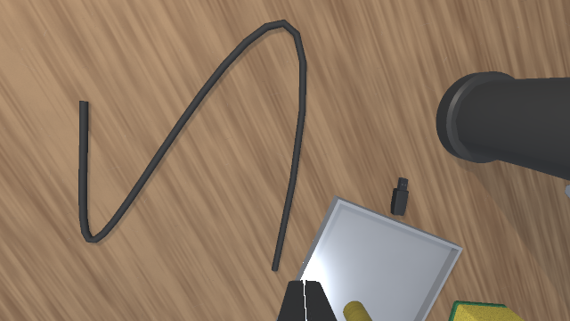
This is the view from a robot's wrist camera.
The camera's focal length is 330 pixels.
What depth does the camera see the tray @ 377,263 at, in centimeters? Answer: 35.5 centimeters
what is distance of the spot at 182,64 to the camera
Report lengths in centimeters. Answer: 28.8 centimeters
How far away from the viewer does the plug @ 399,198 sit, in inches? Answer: 13.2 inches
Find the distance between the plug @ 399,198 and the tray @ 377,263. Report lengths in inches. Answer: 3.0 inches
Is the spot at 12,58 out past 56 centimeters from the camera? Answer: no
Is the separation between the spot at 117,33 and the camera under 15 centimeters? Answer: no
